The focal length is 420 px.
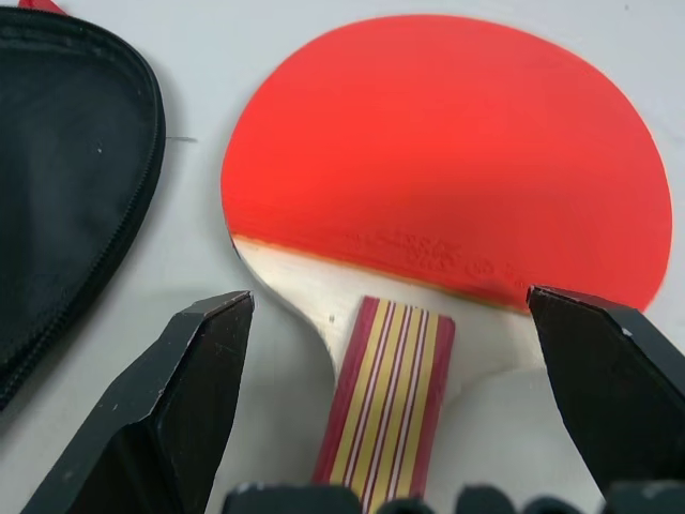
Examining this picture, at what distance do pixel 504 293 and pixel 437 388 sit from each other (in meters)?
0.036

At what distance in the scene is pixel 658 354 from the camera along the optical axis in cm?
6.5

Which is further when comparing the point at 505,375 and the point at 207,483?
the point at 505,375

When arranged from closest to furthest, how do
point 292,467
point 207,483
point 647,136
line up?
point 207,483 < point 292,467 < point 647,136

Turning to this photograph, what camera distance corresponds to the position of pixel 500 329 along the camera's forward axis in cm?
11.6

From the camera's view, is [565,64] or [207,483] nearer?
[207,483]

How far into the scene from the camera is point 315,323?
0.116 m

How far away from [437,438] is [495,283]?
1.82 inches

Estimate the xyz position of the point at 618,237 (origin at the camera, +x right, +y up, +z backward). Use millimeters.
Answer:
(88, 6, -131)

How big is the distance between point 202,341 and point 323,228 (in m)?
0.066

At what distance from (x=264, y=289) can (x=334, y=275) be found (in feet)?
0.088

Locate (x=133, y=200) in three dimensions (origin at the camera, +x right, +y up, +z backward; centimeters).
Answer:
(-7.0, 1.9, -14.2)

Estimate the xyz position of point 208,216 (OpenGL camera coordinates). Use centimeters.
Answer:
(-4.6, 1.4, -14.7)

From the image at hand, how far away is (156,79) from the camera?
0.165 metres

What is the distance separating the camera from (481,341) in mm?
114

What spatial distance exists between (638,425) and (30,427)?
14.5 cm

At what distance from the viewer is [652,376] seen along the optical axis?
0.208 ft

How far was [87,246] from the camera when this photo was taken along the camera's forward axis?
14.1cm

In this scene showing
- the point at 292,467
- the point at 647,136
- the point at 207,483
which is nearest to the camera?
the point at 207,483

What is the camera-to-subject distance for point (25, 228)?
143 mm

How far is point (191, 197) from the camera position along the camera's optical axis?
15.0cm

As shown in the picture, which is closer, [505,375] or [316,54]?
[505,375]

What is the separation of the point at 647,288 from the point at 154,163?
6.50 inches
